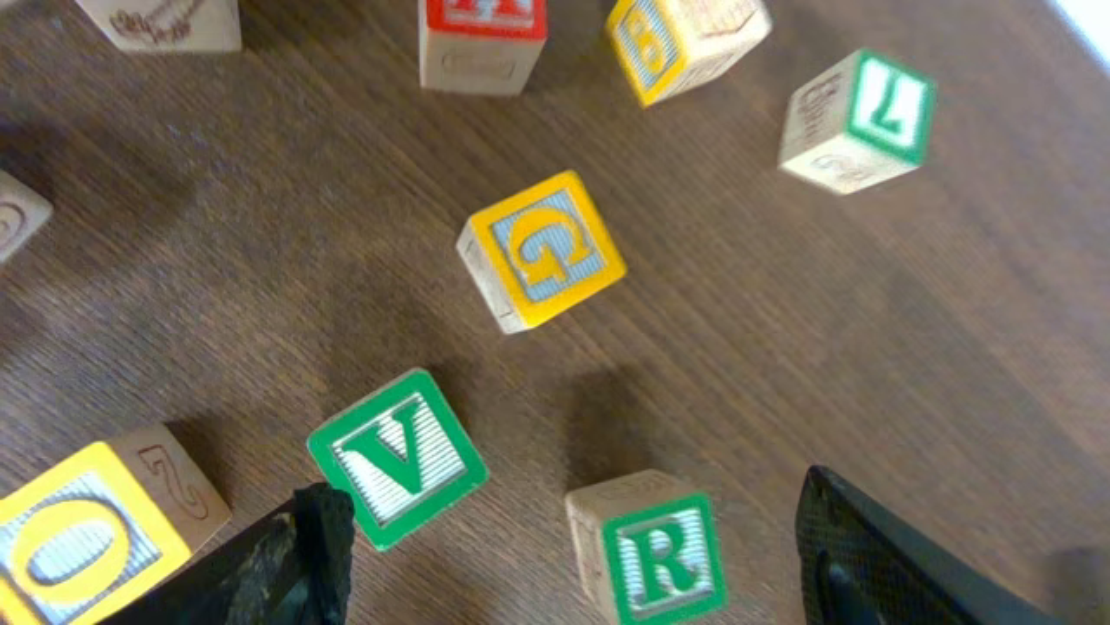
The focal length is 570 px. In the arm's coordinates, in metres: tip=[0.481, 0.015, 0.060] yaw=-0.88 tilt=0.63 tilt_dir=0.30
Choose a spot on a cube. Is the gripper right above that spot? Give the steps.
Cube: pixel (861, 110)
Going straight down, the gripper lands at: (489, 459)
Error right in the picture ≈ 0.104 m
Error up in the picture ≈ 0.104 m
Picture right, in the arm's axes = (cos(yaw), sin(yaw)) = (cos(-0.88), sin(-0.88)) = (0.637, -0.771)
Picture up, in the arm's axes = (-sin(yaw), cos(yaw)) = (0.771, 0.637)
Move = error right * picture right + error up * picture up = 0.104 * (0.637, -0.771) + 0.104 * (0.771, 0.637) = (0.146, -0.014) m
Target = tip + move = (0.481, 0.015) + (0.146, -0.014) = (0.627, 0.001) m
Length of the move = sqrt(0.146^2 + (-0.014)^2) = 0.147 m
Lined up (within 0.02 m)? 0.147 >= 0.02, so no
